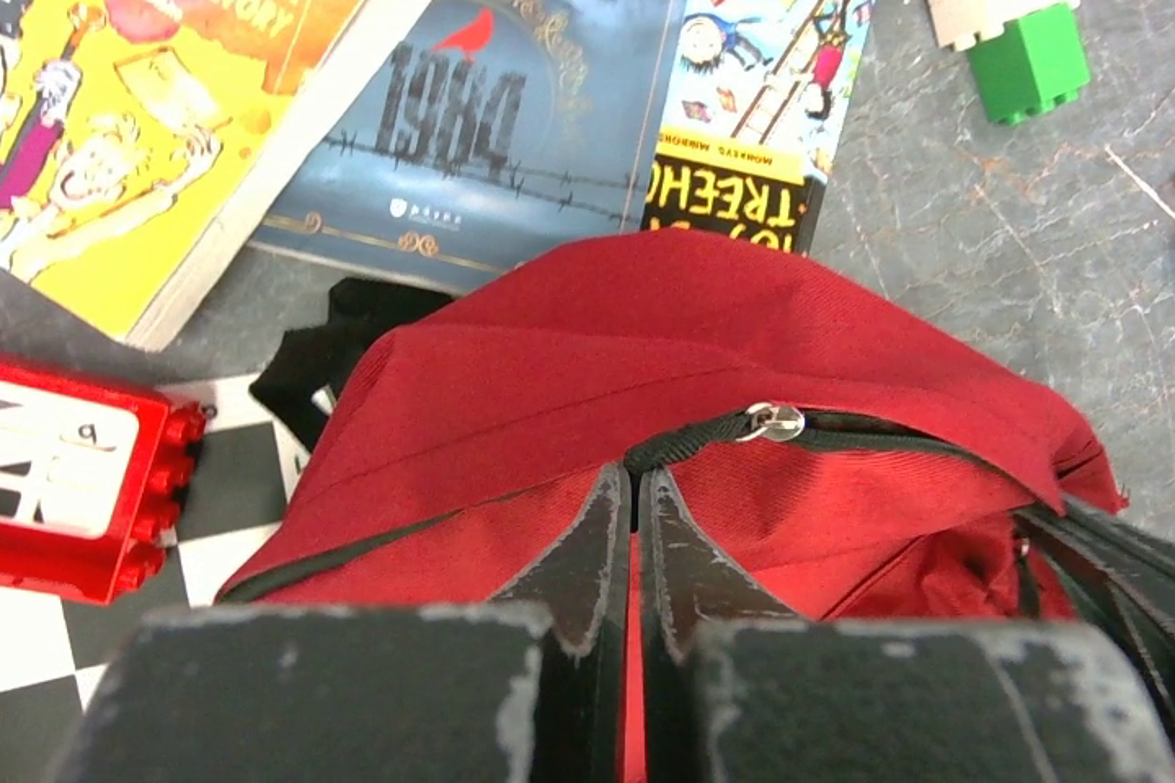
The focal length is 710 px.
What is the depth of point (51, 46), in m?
0.208
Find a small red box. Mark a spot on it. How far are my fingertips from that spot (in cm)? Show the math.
Where the fingertips would meet: pixel (636, 481), depth ≈ 14.9 cm
Small red box: pixel (48, 473), depth ≈ 23.3 cm
Forward = object depth - fingertip depth = 23.3 - 14.9 = 8.4 cm
Right of the fingertips ≈ -19.8 cm
Down from the fingertips ≈ 0.8 cm
Total distance = √(forward² + right² + down²) = √(8.4² + (-19.8)² + 0.8²) = 21.5 cm
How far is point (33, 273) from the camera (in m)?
0.201
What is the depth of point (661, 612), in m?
0.075
